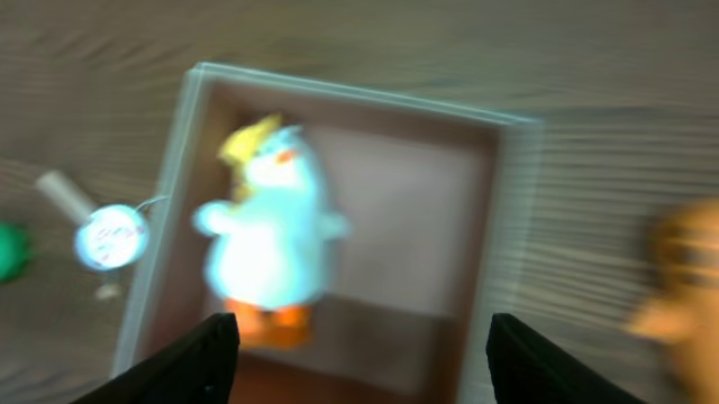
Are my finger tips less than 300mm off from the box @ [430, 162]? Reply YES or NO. YES
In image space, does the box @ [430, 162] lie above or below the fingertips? above
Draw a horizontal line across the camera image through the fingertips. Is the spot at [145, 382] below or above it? below
